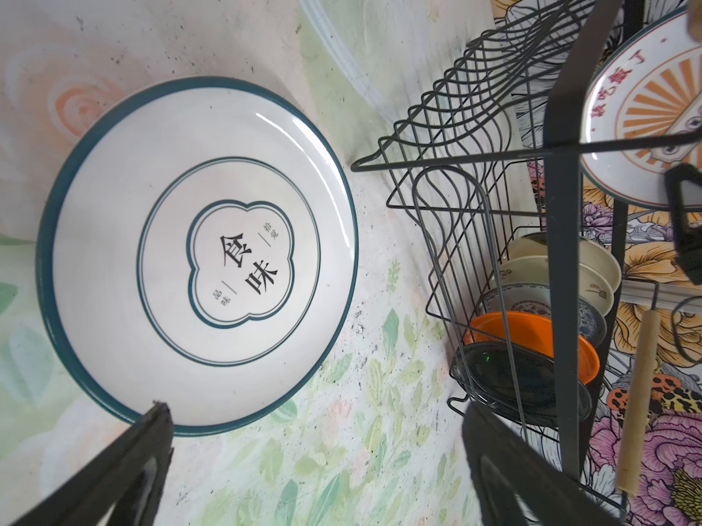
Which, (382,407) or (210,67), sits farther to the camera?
(382,407)

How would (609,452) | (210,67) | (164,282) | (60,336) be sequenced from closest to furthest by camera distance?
1. (60,336)
2. (164,282)
3. (210,67)
4. (609,452)

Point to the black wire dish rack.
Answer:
[478,136]

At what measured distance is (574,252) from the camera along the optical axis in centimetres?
18.9

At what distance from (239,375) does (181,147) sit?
0.124m

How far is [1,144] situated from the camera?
109 mm

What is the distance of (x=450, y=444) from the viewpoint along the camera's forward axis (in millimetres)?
510

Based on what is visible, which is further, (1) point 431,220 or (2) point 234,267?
(1) point 431,220

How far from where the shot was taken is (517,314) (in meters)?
0.398

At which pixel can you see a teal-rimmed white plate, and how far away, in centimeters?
(196, 254), 15.1 centimeters

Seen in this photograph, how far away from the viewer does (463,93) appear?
0.399 meters

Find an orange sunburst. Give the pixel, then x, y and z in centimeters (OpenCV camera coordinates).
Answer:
[656, 114], at (28.9, -13.3, 31.3)

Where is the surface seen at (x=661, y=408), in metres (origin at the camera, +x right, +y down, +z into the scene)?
(0.655, 0.289, 0.721)

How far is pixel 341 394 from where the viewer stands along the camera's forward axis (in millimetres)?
294

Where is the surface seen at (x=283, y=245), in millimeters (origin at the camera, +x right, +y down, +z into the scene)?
(-46, -11, 192)

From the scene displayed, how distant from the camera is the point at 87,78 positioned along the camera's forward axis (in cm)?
12.7

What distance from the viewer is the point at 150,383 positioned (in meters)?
0.133

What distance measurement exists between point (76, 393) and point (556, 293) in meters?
0.290

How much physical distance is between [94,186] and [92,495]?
0.339 ft
